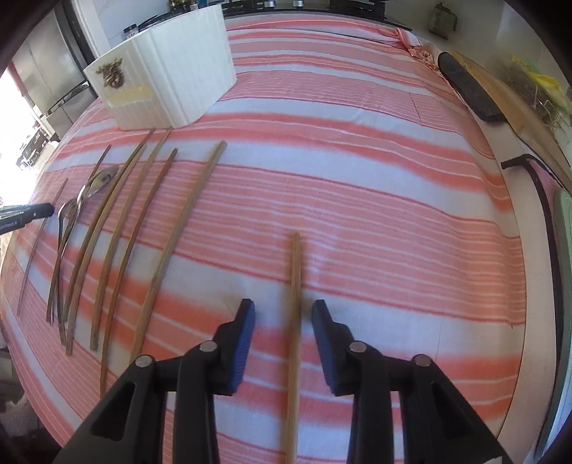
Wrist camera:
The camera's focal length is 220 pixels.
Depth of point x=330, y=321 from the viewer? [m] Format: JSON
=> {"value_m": 0.096}
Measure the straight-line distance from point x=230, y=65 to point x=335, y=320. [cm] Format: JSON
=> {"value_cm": 29.3}
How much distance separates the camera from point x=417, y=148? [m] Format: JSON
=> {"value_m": 0.161}
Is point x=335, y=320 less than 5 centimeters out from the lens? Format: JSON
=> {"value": false}
